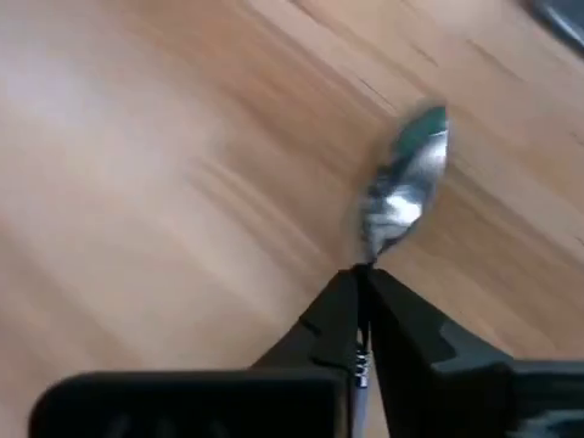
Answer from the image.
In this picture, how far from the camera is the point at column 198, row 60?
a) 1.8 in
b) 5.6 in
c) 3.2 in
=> b
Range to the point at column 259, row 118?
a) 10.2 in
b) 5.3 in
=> b
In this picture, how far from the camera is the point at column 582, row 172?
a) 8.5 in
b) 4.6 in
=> b
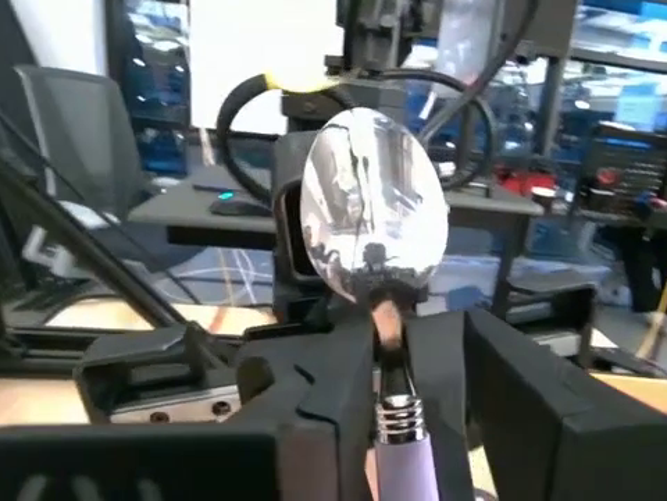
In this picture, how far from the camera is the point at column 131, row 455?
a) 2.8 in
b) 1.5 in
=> b
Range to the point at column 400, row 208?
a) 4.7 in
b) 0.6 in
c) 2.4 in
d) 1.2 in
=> a
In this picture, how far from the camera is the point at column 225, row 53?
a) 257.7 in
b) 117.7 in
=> b
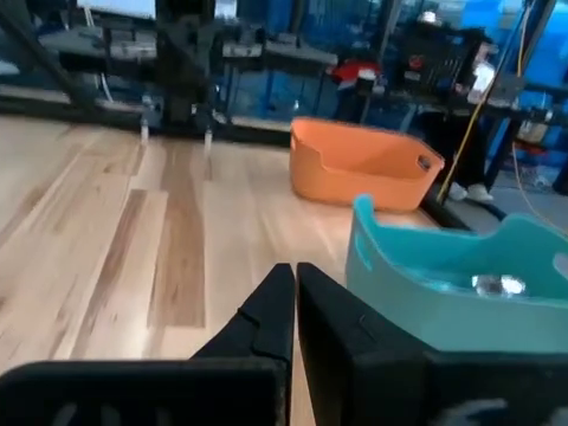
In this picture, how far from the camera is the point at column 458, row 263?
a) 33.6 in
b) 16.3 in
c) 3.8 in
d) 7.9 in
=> b
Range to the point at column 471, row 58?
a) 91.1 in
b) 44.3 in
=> a
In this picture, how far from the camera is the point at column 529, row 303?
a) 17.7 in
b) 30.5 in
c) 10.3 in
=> c
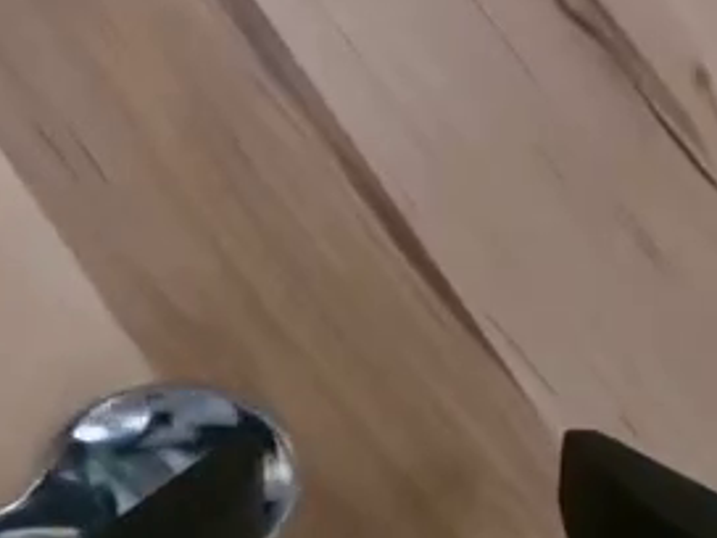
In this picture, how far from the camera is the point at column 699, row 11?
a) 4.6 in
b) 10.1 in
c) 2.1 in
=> a
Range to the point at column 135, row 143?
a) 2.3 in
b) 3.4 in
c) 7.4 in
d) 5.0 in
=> d
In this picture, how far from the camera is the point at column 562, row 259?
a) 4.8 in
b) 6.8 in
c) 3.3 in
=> a
